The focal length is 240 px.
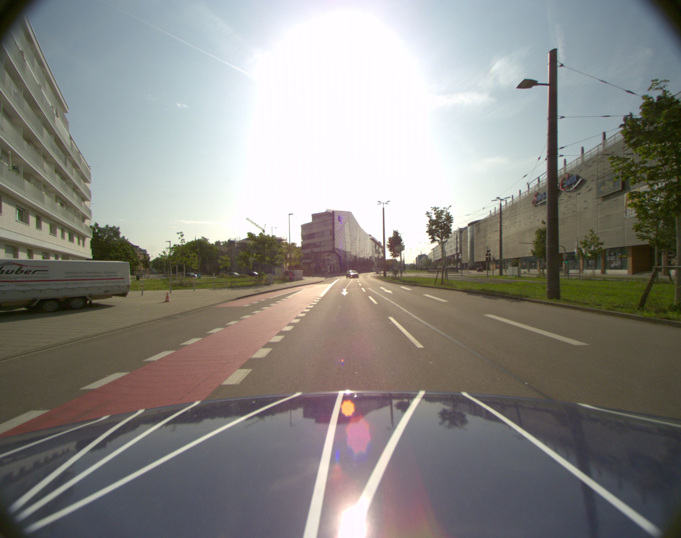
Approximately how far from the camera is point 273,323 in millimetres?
7850

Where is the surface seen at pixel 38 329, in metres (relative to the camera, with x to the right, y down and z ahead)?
(-9.40, 1.78, 7.40)

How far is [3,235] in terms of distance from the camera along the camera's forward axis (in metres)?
15.4

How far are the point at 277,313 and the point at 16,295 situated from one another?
9019mm

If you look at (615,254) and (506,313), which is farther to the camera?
(615,254)

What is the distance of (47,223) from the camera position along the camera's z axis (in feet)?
73.0

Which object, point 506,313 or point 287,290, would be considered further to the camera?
point 287,290

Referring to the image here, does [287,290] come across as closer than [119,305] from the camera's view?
No

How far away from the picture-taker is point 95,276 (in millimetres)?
10364

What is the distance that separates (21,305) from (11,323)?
3.74ft

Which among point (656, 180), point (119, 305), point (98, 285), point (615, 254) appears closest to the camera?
point (656, 180)

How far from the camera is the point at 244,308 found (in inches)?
451

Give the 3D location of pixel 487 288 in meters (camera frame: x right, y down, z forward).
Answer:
(10.05, 1.12, 16.54)

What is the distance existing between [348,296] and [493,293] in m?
7.76

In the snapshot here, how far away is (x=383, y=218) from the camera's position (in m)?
38.7

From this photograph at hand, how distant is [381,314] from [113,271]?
12160 millimetres

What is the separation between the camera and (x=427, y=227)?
726 inches

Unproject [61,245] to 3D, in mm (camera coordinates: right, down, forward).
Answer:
(-29883, -2762, 25476)

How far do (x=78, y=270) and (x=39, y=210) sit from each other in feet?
60.1

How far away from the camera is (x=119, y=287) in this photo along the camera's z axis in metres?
11.1

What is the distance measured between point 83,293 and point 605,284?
32.2m

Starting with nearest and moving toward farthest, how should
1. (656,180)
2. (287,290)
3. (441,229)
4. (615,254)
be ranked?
(656,180), (441,229), (287,290), (615,254)

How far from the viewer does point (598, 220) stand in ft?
142
